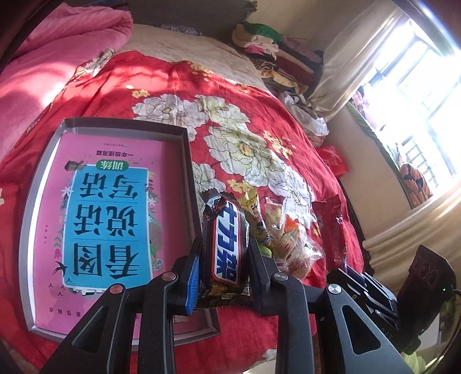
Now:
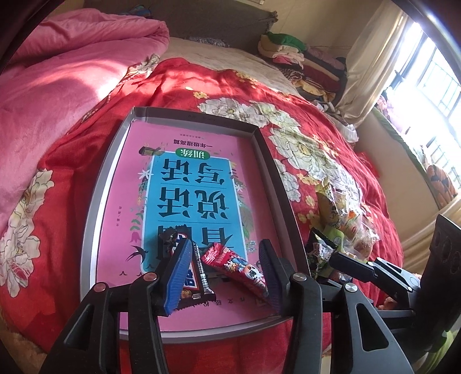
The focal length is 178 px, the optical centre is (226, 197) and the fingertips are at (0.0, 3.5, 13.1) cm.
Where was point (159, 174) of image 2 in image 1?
[78, 190]
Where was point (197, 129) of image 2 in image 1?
[122, 136]
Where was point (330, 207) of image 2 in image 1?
[255, 223]
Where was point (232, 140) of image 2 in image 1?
[156, 146]
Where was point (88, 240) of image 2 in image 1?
[23, 257]
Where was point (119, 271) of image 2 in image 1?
[47, 284]
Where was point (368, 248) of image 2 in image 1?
[304, 269]
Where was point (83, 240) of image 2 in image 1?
[19, 257]
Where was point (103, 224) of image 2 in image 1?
[35, 241]
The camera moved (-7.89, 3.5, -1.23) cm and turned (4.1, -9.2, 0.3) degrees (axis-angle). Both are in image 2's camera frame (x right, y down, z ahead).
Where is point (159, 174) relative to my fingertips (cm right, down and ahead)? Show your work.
In image 1: (78, 190)
Lens distortion: too large to triangulate
Depth by eye ≈ 21.5 cm
Right of the camera ≈ -8.6 cm
Down from the camera ≈ -2.9 cm
Offset = (right, down, depth) − fingertips = (-8.6, -2.9, 21.5) − (0.0, 3.5, 13.1) = (-8.6, -6.4, 8.4) cm
Would the fingertips close on that exact spot? no
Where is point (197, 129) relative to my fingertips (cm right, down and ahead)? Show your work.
In image 1: (122, 136)
Lens distortion: too large to triangulate
Depth by eye ≈ 28.2 cm
Right of the camera ≈ -4.9 cm
Down from the camera ≈ -11.3 cm
Offset = (right, down, depth) − fingertips = (-4.9, -11.3, 28.2) − (0.0, 3.5, 13.1) = (-4.9, -14.8, 15.1) cm
Would the fingertips close on that exact spot? no
